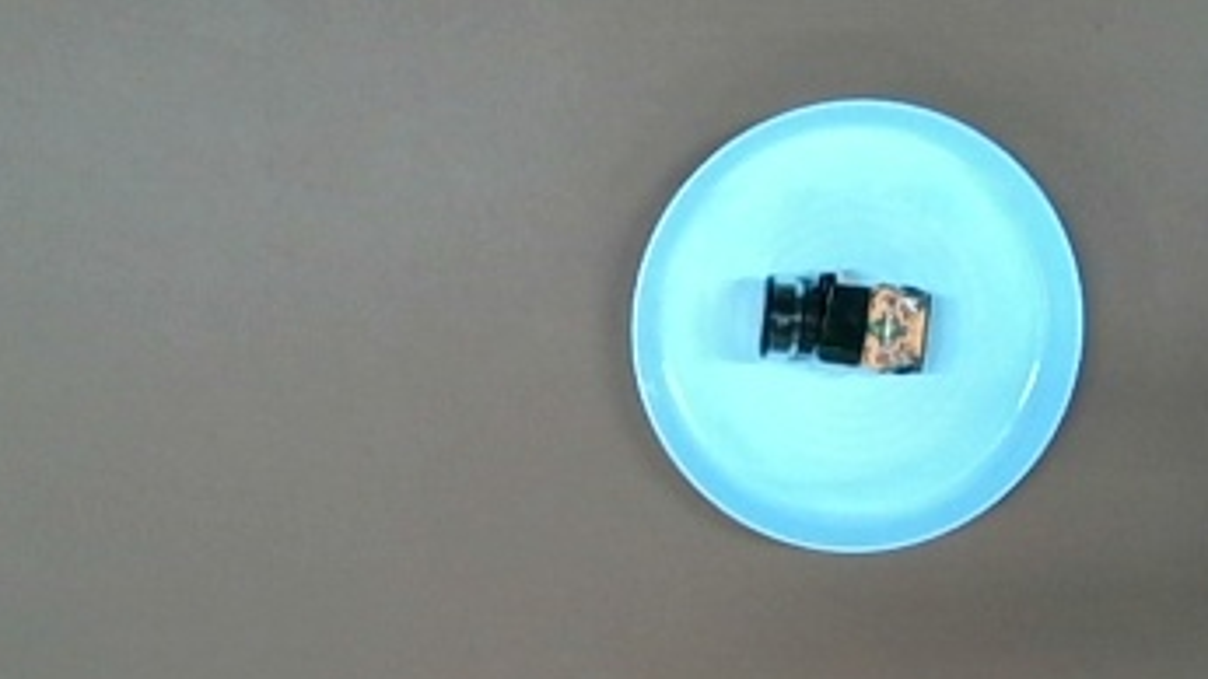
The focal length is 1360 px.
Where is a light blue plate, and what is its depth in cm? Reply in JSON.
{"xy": [859, 187], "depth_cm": 56.0}
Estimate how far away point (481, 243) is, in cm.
57.6
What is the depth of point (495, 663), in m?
0.612
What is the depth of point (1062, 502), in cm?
59.2
